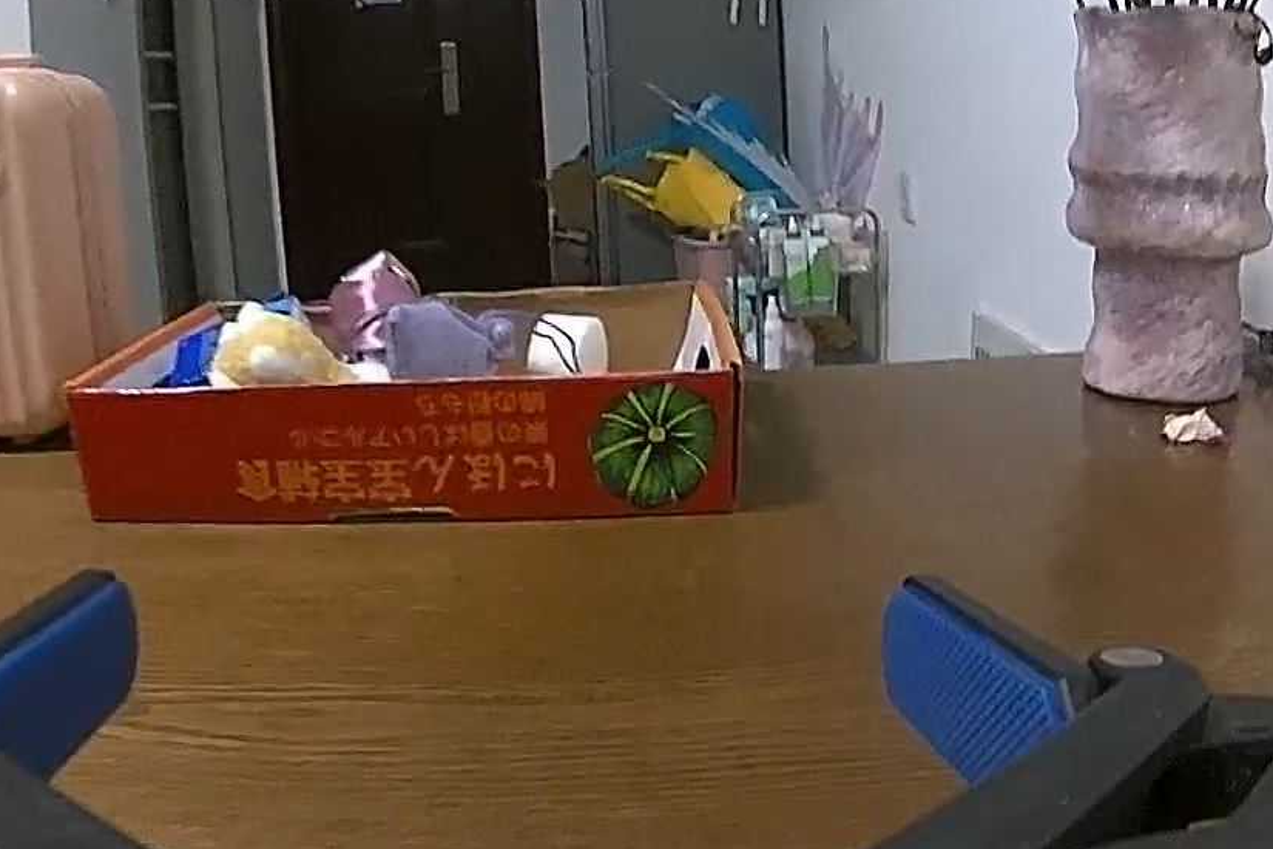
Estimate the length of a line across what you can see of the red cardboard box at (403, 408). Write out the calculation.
Real size ≈ 32.2 cm
Endpoints: (70, 420), (738, 396)
Size in pixels = √((738 - 70)² + (420 - 396)²) = 668 px
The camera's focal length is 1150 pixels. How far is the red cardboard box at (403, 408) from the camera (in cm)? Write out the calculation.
Distance from the camera = focal length · real size / size in pixels = 1150 · 32.2 / 668 = 55.4 cm
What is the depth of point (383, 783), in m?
0.33
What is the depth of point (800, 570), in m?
0.46
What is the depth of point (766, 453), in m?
0.60
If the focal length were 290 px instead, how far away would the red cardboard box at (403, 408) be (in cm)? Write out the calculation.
Distance from the camera = focal length · real size / size in pixels = 290 · 32.2 / 668 = 14.0 cm
